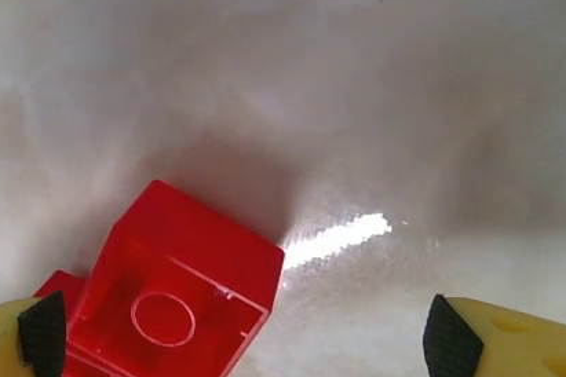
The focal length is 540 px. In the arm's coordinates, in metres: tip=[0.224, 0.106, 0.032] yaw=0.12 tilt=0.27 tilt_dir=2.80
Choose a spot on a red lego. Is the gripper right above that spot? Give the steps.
Red lego: at (179, 289)
Going straight down, the gripper lands at: (249, 309)
Gap right in the picture ≈ -0.014 m
Gap up in the picture ≈ 0.002 m
Picture right, in the arm's axes = (cos(yaw), sin(yaw)) = (cos(0.12), sin(0.12)) = (0.993, 0.120)
Picture up, in the arm's axes = (-sin(yaw), cos(yaw)) = (-0.120, 0.993)
Move = gap right × picture right + gap up × picture up = -0.014 × (0.993, 0.120) + 0.002 × (-0.120, 0.993) = (-0.014, 0.000) m
New position = tip + move = (0.224, 0.106) + (-0.014, 0.000) = (0.210, 0.106) m
Distance to move = √((-0.014)² + 0.000²) = 0.014 m
Lined up (within 0.02 m)? 0.014 < 0.02, so yes
